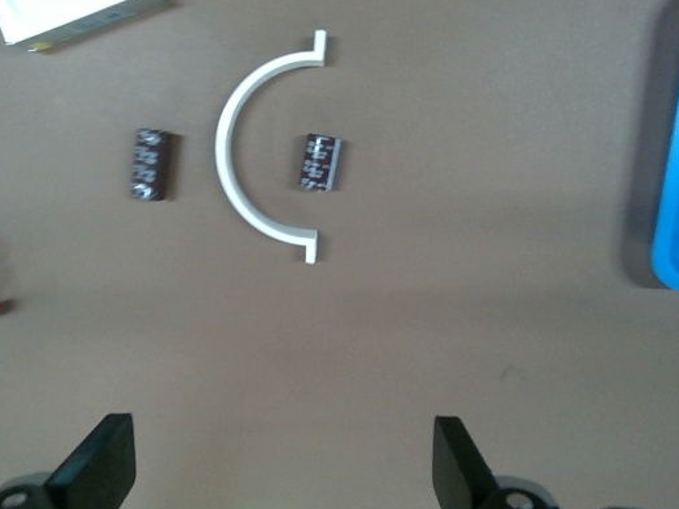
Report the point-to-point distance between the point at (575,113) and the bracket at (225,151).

0.313 meters or so.

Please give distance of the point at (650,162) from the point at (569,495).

It's about 0.351 meters.

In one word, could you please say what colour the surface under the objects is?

Beige

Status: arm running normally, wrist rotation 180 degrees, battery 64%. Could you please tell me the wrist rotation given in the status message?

The wrist rotation is 180 degrees.

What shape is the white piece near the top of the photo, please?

It is a half-circle arc with a short straight tab at each end.

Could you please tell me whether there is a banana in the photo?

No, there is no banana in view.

